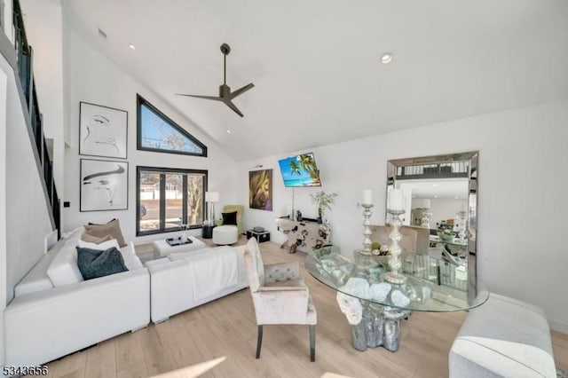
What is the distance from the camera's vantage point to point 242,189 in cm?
696

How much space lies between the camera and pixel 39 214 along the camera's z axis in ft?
7.88

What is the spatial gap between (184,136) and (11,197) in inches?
188

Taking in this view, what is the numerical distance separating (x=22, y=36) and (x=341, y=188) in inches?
187

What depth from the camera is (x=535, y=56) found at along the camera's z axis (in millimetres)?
2018

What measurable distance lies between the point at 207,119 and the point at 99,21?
2.37 metres

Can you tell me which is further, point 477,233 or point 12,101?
point 477,233

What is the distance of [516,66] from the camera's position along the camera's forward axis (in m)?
2.13

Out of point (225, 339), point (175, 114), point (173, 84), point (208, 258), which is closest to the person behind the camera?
point (225, 339)

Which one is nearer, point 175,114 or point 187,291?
point 187,291

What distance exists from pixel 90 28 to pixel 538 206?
7.66 meters

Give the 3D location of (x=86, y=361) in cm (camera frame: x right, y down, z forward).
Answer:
(-164, 144, 177)

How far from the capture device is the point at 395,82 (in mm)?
2691

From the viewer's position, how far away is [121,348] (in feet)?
6.27

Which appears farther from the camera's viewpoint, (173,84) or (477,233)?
(173,84)

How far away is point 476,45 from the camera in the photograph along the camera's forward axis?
2.06 m

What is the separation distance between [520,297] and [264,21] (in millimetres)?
4388

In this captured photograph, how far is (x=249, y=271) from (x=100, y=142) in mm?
5265

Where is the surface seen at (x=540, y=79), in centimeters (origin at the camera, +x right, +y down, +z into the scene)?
(261, -111, 215)

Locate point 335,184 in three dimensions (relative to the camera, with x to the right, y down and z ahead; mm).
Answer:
(1068, -100, 4363)

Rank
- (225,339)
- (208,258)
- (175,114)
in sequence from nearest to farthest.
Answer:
(225,339) → (208,258) → (175,114)

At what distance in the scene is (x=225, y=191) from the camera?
698 cm

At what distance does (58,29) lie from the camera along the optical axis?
359 centimetres
